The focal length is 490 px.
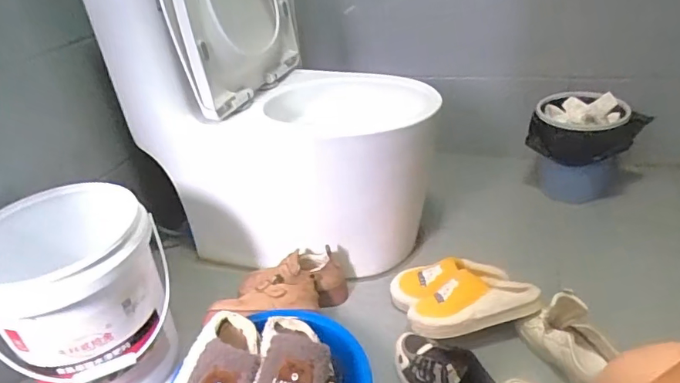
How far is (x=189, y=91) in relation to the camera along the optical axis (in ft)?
3.301

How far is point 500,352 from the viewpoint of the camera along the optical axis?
3.041 ft

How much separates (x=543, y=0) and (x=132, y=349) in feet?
4.146

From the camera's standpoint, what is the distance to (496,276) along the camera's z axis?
996 millimetres

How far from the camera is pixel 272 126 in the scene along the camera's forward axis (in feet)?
3.396

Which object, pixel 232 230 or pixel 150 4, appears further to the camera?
pixel 232 230

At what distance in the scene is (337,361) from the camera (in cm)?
84.7

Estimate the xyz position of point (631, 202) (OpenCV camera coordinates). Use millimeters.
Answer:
(758, 29, 1284)

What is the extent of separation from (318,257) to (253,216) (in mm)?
177

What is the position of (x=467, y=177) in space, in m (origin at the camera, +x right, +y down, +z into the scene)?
(0.353, -0.039, 1.364)

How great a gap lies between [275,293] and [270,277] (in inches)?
2.10

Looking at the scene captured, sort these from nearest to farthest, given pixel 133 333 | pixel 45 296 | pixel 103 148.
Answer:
pixel 45 296, pixel 133 333, pixel 103 148

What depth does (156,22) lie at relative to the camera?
3.118 ft

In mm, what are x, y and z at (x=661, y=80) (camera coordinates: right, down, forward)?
(837, -289, 1286)

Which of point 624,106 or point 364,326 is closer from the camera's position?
point 364,326

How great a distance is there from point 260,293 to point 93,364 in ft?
1.024

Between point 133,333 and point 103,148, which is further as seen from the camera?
point 103,148

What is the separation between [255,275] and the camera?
1062mm

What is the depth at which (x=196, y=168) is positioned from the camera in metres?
1.083

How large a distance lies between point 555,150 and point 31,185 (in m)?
1.208

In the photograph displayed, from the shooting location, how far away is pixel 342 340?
0.878m

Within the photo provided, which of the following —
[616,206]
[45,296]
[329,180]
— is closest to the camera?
[45,296]

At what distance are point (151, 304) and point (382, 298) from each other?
18.72 inches
